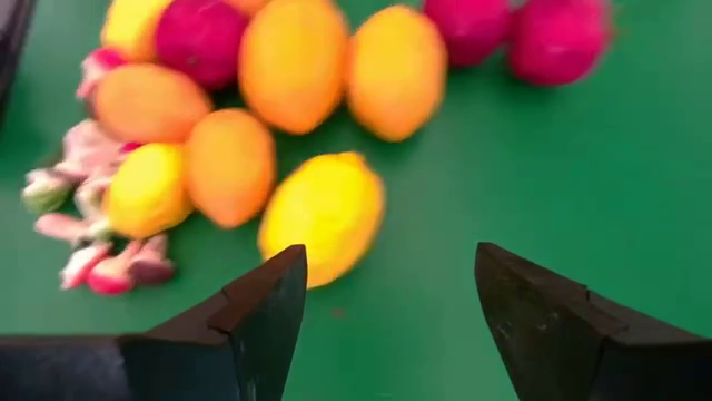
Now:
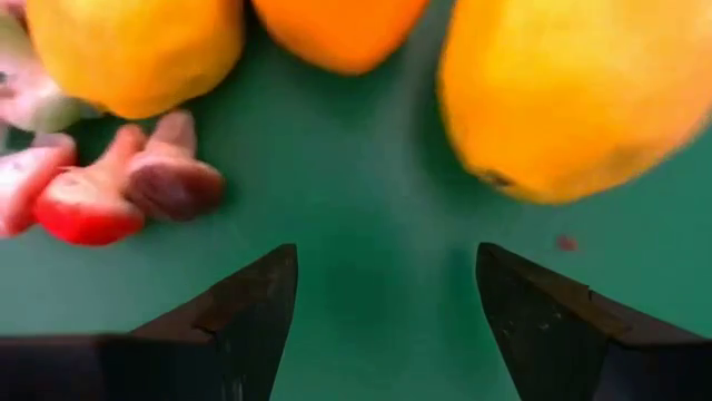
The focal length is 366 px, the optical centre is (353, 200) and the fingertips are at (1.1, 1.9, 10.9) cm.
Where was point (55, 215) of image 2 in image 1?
[95, 279]
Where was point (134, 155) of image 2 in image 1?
[135, 254]
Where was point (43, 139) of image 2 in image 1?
[96, 245]
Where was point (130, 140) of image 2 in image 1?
[135, 247]
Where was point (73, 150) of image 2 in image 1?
[108, 251]
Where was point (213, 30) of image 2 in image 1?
[176, 206]
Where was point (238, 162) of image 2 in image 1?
[186, 259]
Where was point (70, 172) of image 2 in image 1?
[106, 259]
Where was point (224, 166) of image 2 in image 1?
[178, 261]
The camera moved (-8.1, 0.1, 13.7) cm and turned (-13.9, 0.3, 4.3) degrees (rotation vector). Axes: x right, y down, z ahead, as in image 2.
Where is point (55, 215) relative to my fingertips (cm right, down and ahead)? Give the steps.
In image 1: (95, 279)
Lens distortion: small
With the camera's turn undone = (95, 279) rotated by (13.9, -0.3, -4.3) degrees = (103, 208)
Shift in x = 103 − 55 = 48 px
Pixels from centre = 103 − 353 = -250 px
Depth = (focal length × move right − pixels from centre × move ahead) / shift = (366 × (-8.1) − (-250) × 13.7) / 48 = (-2964.6 − (-3425)) / 48 = 460.4 / 48 = 9.6 cm
Right of the camera = (x − centre x) × depth / focal length = (55 − 353) × 9.6 / 366 = -7.8 cm
Down from the camera = (y − centre y) × depth / focal length = (215 − 200) × 9.6 / 366 = 0.4 cm
Offset = (right, down, depth) − fingertips = (-7.8, 0.4, 9.6) − (1.1, 1.9, 10.9) = (-8.9, -1.5, -1.3) cm
Would closing now pinch that exact spot? no
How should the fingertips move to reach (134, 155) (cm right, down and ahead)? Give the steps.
In image 1: (135, 254)
Lens distortion: small
With the camera's turn undone = (135, 254) rotated by (13.9, -0.3, -4.3) degrees = (136, 181)
Shift in y = 181 − 155 = 26 px
Pixels from centre = 181 − 200 = -19 px
Depth = (focal length × move down − pixels from centre × move ahead) / shift = (366 × 0.1 − (-19) × 13.7) / 26 = (36.6 − (-260.3)) / 26 = 296.9 / 26 = 11.4 cm
Right of the camera = (x − centre x) × depth / focal length = (134 − 353) × 11.4 / 366 = -6.8 cm
Down from the camera = (y − centre y) × depth / focal length = (155 − 200) × 11.4 / 366 = -1.4 cm
Offset = (right, down, depth) − fingertips = (-6.8, -1.4, 11.4) − (1.1, 1.9, 10.9) = (-7.9, -3.3, 0.5) cm
Would closing now pinch that exact spot? no
